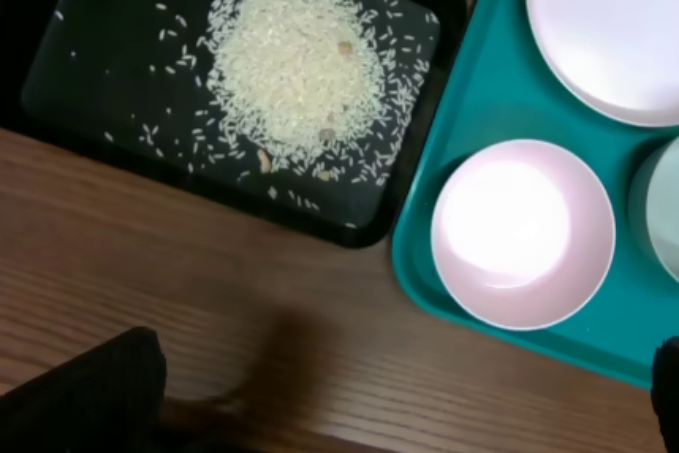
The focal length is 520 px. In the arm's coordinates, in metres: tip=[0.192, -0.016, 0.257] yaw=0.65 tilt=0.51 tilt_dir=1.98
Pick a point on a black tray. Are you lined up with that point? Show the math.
Black tray: at (24, 64)
Where the gripper would land: (359, 237)
Offset right in the picture ~ -0.216 m
Offset up in the picture ~ 0.112 m
Picture right, in the arm's axes = (cos(yaw), sin(yaw)) = (cos(0.65), sin(0.65)) = (0.796, 0.605)
Picture up, in the arm's axes = (-sin(yaw), cos(yaw)) = (-0.605, 0.796)
Move = offset right * picture right + offset up * picture up = -0.216 * (0.796, 0.605) + 0.112 * (-0.605, 0.796) = (-0.240, -0.042) m
New position = tip + move = (0.192, -0.016) + (-0.240, -0.042) = (-0.048, -0.058) m
Distance to move = sqrt((-0.240)**2 + (-0.042)**2) = 0.244 m
Lined up (within 0.02 m)? 0.244 >= 0.02, so no
